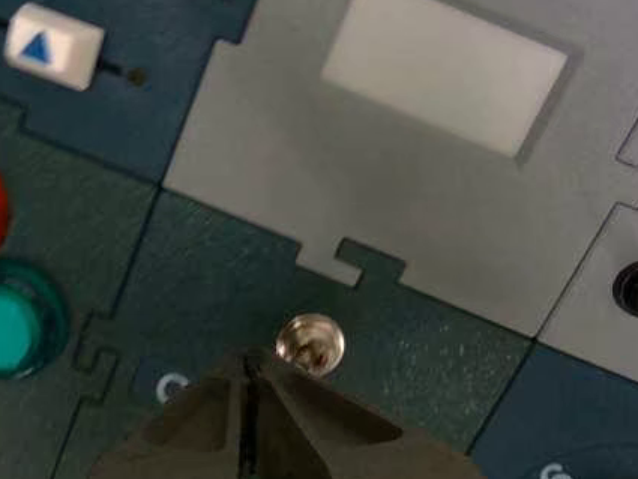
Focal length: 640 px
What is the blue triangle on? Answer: A white block
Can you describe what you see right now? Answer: I see a board of interlocking grey, dark green and dark blue panels with a shiny round metal piece, a green button and a pale rectangle, and my gripper at the bottom.
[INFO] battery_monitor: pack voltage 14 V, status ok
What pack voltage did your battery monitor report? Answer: The battery monitor reported a pack voltage of 14 V.
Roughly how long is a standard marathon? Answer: About 42.2 kilometres
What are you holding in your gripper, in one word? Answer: Nothing
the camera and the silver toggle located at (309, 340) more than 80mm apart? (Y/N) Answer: Y
